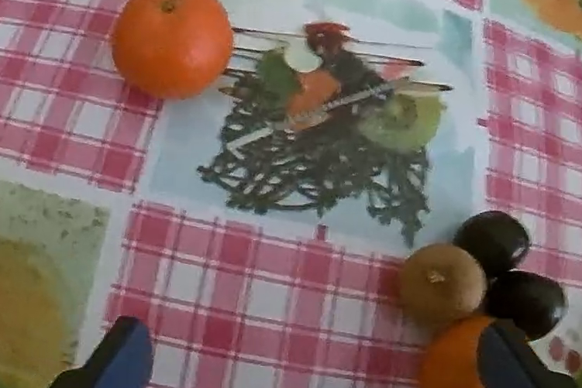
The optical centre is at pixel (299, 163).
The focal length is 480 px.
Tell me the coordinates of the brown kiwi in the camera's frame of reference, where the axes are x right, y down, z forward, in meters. 0.039, 0.029, 0.135
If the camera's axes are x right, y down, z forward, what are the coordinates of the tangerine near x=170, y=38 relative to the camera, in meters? -0.041, -0.045, 0.130
